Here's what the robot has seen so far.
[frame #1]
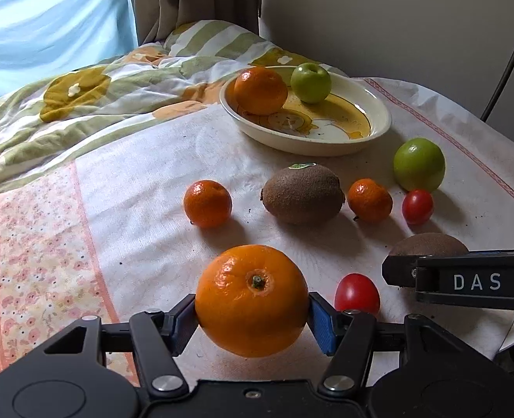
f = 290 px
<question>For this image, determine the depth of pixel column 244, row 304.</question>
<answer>Approximately 12 cm</answer>
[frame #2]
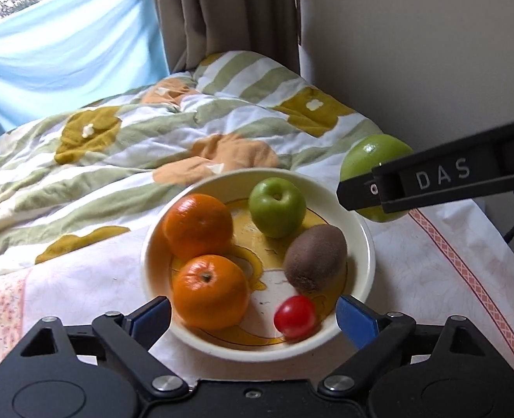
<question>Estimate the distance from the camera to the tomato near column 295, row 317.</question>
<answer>Approximately 20 cm</answer>
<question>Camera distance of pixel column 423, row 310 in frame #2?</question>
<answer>Approximately 22 cm</answer>
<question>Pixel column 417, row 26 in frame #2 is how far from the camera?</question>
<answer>Approximately 64 cm</answer>
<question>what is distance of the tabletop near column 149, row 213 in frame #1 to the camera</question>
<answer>Approximately 24 cm</answer>
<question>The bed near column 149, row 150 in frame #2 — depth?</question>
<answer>Approximately 71 cm</answer>
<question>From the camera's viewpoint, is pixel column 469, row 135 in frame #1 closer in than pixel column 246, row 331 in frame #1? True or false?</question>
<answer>False</answer>
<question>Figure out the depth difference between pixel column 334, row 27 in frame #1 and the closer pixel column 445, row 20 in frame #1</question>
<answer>Approximately 38 cm</answer>
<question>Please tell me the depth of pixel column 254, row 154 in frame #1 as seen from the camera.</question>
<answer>Approximately 29 cm</answer>
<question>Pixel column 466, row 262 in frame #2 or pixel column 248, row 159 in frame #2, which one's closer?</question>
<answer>Pixel column 466, row 262 in frame #2</answer>
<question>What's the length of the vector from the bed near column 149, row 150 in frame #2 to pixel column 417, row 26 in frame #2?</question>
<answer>Approximately 86 cm</answer>
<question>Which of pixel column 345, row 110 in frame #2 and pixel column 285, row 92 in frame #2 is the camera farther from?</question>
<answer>Pixel column 285, row 92 in frame #2</answer>
